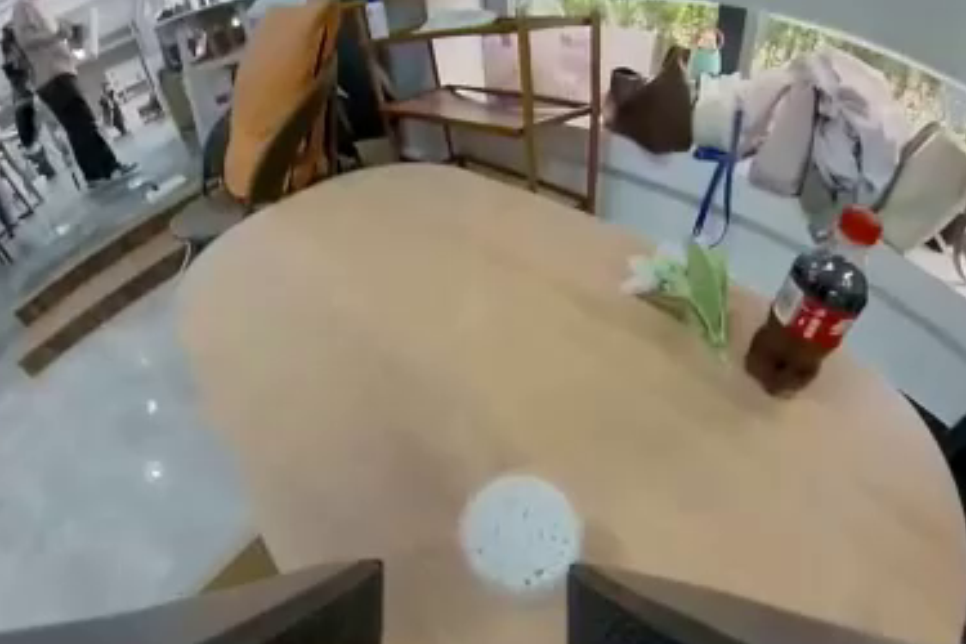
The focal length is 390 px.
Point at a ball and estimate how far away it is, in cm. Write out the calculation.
Pixel: (524, 531)
Edges: (494, 587), (547, 481)
Span in pixels = √((547 − 494)² + (587 − 481)²) = 119 px
Physical span ≈ 5.6 cm
Distance = focal length × physical span / span in pixels = 390 × 5.6 / 119 = 18.4 cm
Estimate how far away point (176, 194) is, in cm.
151.6
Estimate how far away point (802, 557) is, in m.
0.20
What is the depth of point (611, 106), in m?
0.86
